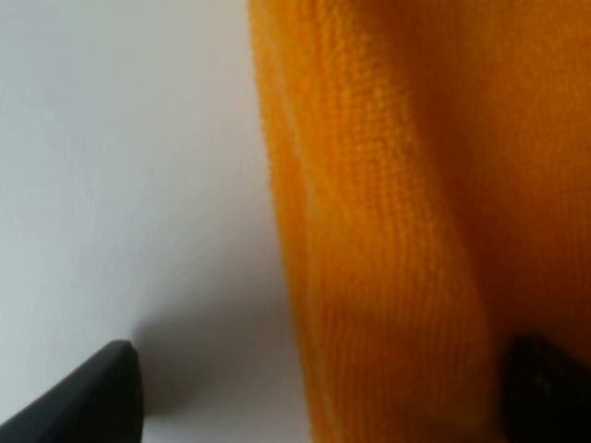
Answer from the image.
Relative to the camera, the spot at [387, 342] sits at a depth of 3.8 in.
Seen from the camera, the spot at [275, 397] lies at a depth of 4.6 in.
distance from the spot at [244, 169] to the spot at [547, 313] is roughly 2.5 in
